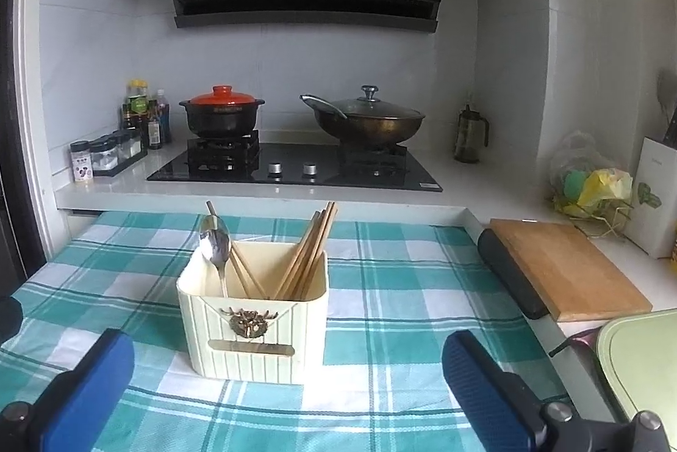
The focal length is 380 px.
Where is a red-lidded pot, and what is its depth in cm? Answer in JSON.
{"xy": [223, 112], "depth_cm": 99.3}
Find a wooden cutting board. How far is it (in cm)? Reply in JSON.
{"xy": [575, 281], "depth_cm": 44.9}
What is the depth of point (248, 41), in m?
1.220
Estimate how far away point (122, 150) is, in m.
1.050
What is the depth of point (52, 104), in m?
0.817
